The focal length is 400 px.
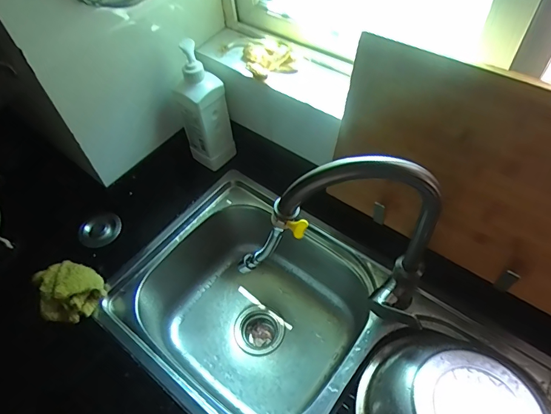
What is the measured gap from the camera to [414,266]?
0.603 metres

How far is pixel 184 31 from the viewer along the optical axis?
882mm

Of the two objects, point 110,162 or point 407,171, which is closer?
point 407,171

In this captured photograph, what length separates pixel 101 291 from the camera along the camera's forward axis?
0.737m

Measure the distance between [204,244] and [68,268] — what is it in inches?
10.43

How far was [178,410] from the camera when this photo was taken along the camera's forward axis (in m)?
0.632

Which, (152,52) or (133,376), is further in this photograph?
(152,52)

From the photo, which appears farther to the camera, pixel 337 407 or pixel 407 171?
pixel 337 407

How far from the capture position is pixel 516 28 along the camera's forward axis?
50.7 cm

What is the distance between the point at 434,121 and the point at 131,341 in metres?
0.616

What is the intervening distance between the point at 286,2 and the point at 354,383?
730mm

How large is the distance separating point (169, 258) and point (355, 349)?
1.330ft

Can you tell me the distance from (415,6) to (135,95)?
679 millimetres

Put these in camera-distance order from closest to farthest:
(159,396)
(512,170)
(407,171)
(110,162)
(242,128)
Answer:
(407,171)
(512,170)
(159,396)
(110,162)
(242,128)

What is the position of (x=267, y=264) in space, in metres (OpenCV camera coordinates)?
(-0.020, 0.139, 0.981)

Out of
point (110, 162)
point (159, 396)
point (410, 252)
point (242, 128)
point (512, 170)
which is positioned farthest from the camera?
point (242, 128)

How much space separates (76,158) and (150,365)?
1.373 ft

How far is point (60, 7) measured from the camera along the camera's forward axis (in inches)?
24.27

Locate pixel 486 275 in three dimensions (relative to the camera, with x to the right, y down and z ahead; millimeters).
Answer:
(314, 101, 604)

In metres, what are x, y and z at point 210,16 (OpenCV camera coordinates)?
(-0.149, -0.432, 0.911)

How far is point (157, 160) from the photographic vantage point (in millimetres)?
880

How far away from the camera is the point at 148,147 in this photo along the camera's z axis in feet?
2.839

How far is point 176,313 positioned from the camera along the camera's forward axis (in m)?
0.910
